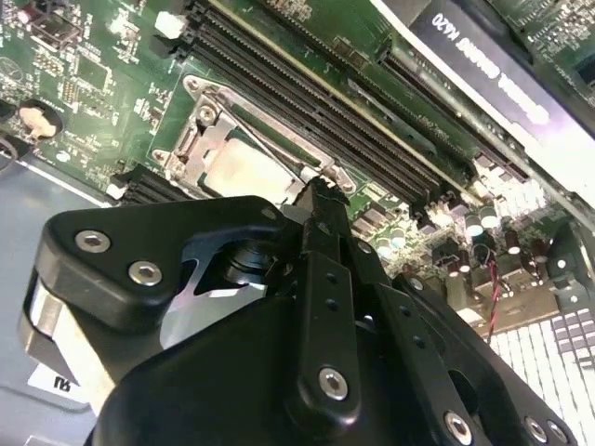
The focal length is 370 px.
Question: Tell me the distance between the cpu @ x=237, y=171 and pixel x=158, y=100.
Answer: Around 5.3 centimetres

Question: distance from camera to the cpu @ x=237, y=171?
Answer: Around 19.9 centimetres

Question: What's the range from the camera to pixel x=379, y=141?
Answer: Around 17.7 centimetres

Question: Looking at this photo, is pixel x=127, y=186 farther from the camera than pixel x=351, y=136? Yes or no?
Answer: Yes

